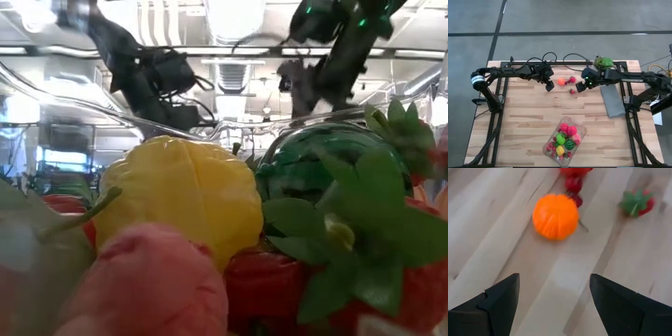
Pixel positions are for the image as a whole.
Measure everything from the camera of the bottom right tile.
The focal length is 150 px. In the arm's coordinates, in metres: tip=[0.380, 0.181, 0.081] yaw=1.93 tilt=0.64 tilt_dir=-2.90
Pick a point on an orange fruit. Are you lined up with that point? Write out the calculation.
Orange fruit: pixel (555, 216)
Going straight down, the gripper lands at: (545, 286)
Error right in the picture ≈ 0.006 m
Error up in the picture ≈ 0.067 m
Picture right, in the arm's axes = (cos(yaw), sin(yaw)) = (cos(1.93), sin(1.93)) = (-0.352, 0.936)
Picture up, in the arm's axes = (-sin(yaw), cos(yaw)) = (-0.936, -0.352)
Move = error right × picture right + error up × picture up = 0.006 × (-0.352, 0.936) + 0.067 × (-0.936, -0.352) = (-0.065, -0.018) m
Target = tip + move = (0.380, 0.181) + (-0.065, -0.018) = (0.315, 0.163) m
Length of the move = √((-0.065)² + (-0.018)²) = 0.067 m
Lined up (within 0.02 m)? 0.067 ≥ 0.02, so no
